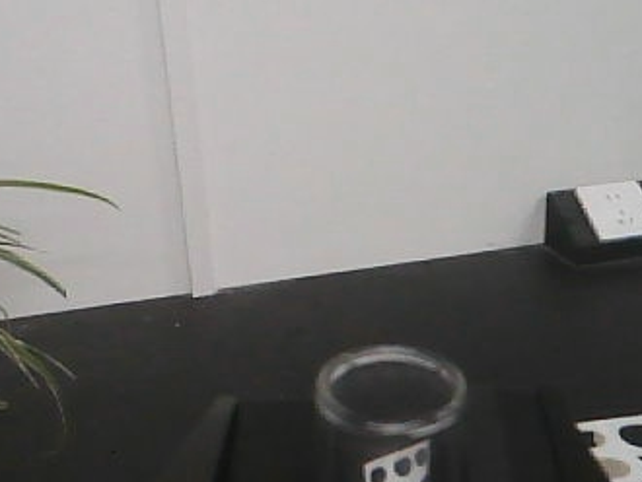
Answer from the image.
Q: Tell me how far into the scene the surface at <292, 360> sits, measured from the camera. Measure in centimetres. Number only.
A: 92.3
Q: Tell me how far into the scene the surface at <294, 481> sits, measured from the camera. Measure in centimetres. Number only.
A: 10.1
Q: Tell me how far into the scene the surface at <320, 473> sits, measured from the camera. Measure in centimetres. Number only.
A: 10.0
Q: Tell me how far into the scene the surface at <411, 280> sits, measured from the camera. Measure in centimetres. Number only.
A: 109.0
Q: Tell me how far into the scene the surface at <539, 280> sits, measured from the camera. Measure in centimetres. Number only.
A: 106.7
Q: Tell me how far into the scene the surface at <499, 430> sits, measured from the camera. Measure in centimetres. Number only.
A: 10.3
